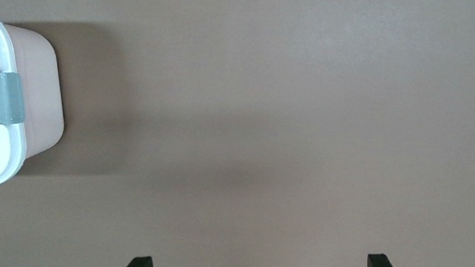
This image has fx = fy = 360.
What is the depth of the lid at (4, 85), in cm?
47.2
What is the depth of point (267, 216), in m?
0.638
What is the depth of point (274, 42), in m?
0.585
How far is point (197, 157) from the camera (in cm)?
62.2
